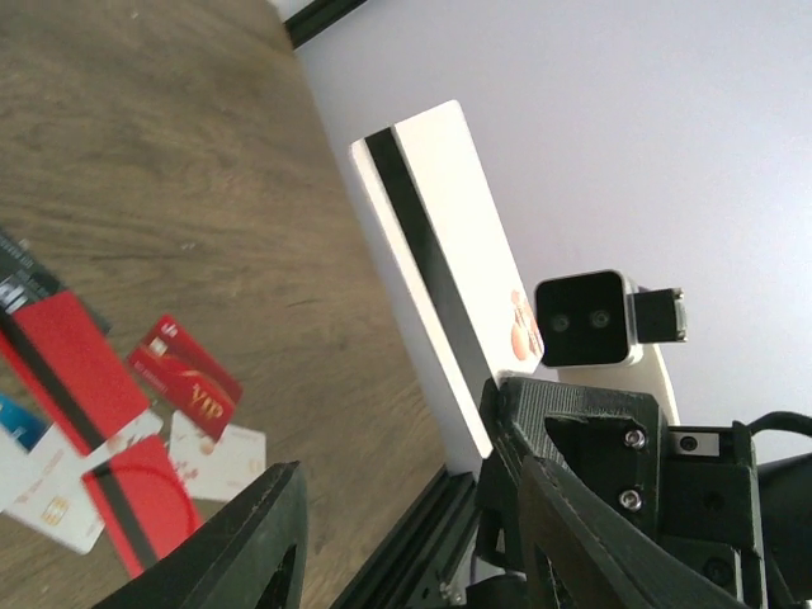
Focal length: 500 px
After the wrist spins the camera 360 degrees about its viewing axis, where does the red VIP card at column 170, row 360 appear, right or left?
left
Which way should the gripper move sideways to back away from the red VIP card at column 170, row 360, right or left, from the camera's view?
right
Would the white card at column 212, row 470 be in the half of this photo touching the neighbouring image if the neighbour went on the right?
no
